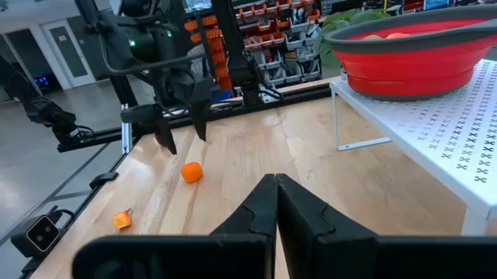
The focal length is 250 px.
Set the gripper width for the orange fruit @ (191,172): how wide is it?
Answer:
40mm
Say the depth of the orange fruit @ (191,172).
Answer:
486mm
